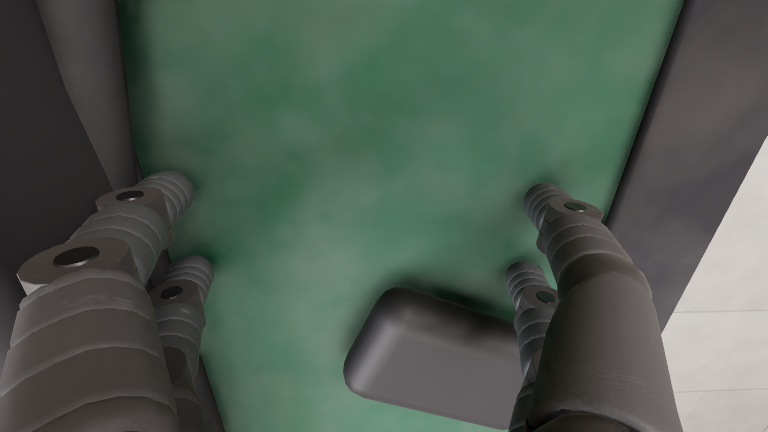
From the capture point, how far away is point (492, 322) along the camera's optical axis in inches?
5.86

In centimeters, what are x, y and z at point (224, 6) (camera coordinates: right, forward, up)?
(-4.8, 10.2, 6.4)

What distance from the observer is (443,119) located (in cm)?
12.1

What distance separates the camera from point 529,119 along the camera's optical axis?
0.402ft

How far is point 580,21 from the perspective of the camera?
4.30 inches

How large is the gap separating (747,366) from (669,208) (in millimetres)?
1943

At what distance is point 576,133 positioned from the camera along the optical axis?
0.13 m

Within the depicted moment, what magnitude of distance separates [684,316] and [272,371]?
158.1 centimetres

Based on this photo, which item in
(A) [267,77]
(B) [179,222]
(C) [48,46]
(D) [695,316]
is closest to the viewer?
(C) [48,46]

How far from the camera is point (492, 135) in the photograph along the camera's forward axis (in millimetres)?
125

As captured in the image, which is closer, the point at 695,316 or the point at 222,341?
the point at 222,341

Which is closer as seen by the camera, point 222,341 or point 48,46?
point 48,46

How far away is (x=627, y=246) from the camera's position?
0.14 m

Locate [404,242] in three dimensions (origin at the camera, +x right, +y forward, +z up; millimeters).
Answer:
(9, 143, -11)

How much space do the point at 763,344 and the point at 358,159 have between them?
1.98 m

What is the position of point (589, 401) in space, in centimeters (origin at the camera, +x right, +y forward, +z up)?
(2.8, 4.5, -2.5)

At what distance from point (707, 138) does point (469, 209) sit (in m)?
0.09

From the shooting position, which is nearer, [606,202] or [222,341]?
[606,202]

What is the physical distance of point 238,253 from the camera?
0.464 ft

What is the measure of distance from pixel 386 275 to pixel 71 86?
12.1 centimetres

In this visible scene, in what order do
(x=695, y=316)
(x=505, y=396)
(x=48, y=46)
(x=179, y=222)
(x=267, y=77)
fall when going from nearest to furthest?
1. (x=48, y=46)
2. (x=267, y=77)
3. (x=179, y=222)
4. (x=505, y=396)
5. (x=695, y=316)

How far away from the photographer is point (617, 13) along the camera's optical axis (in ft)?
0.36

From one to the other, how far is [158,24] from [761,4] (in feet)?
0.62
